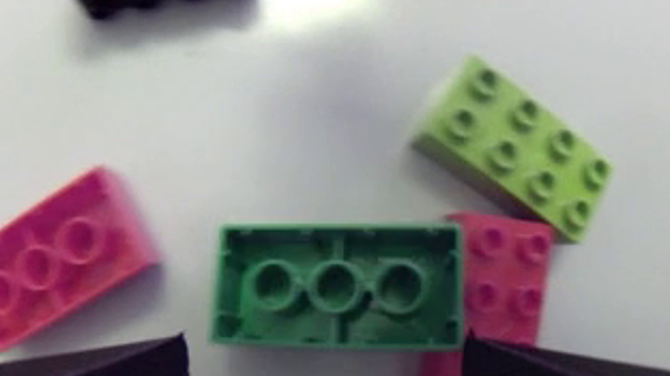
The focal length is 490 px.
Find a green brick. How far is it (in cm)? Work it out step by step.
Location: (338, 286)
Endpoints: (337, 226), (337, 346)
Size in the image = 346 - 226 = 120 px
Physical size ≈ 3.0 cm
Distance = focal length × physical size / size in the image = 490 × 3.0 / 120 = 12.2 cm
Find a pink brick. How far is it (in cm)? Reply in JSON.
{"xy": [54, 258], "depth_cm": 12.4}
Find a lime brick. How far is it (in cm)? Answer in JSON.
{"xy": [516, 145], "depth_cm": 13.6}
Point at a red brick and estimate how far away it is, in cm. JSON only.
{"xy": [510, 280], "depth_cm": 13.6}
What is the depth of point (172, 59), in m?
0.150
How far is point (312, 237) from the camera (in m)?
0.122
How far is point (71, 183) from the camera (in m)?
0.125
